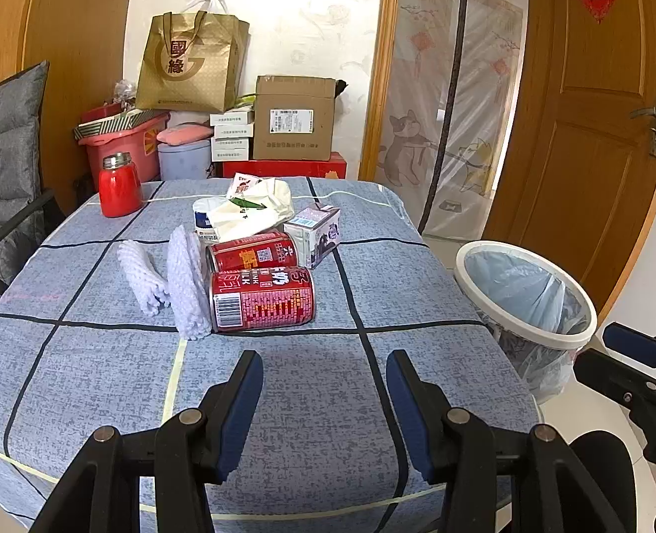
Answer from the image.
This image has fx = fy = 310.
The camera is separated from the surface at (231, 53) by 690 mm.
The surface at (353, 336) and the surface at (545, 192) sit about 1210 mm from each other.
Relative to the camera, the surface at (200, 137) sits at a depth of 837 mm.
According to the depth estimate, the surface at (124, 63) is 771 mm from the camera.
